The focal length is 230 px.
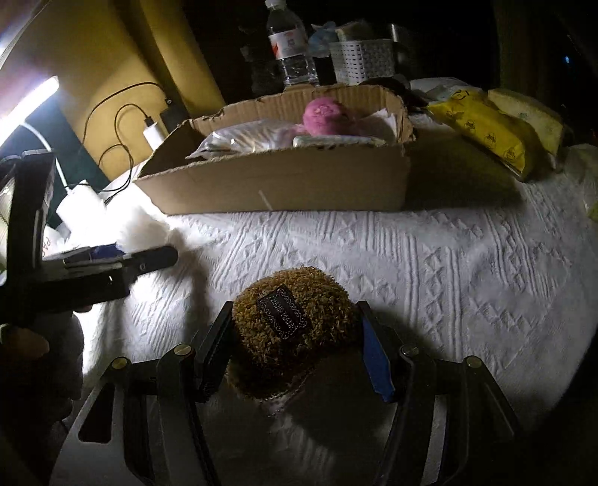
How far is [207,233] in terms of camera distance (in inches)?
8.15

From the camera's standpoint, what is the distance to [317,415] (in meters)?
0.10

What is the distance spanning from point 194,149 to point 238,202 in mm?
157

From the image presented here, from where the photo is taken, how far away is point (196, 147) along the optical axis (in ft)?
0.93

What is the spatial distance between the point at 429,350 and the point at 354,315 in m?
0.06

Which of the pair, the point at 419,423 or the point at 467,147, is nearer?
the point at 419,423

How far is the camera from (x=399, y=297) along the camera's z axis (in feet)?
0.43

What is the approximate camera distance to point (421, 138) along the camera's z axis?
228mm

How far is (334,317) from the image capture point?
97mm

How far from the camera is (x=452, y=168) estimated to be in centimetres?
18.6

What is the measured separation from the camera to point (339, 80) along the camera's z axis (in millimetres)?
381

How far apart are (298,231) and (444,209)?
124mm

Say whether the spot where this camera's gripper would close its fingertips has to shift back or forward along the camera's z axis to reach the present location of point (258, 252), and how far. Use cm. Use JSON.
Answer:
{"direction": "forward", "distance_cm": 4.9}

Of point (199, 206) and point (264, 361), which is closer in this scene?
point (264, 361)

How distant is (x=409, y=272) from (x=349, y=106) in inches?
7.15

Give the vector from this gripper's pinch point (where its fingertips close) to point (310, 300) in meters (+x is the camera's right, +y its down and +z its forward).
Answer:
(0.005, -0.011, -0.028)

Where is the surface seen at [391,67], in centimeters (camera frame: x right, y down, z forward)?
(18.1, -33.6, 31.4)

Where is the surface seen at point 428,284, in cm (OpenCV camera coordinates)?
(8.5, 2.6, 12.9)

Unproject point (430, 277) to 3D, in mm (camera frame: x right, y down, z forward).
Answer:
(88, 22, 132)

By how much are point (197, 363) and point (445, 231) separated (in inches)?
6.88

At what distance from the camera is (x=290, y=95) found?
21.6 centimetres

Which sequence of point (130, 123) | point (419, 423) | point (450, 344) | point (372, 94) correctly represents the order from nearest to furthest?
point (419, 423) < point (450, 344) < point (372, 94) < point (130, 123)

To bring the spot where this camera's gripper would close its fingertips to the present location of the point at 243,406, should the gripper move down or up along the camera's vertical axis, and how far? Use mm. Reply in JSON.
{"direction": "down", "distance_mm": 59}

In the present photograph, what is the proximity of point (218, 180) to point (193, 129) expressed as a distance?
162 mm

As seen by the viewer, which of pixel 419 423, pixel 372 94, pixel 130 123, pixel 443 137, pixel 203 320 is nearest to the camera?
pixel 419 423

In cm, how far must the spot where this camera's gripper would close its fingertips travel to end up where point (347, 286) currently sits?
3.6
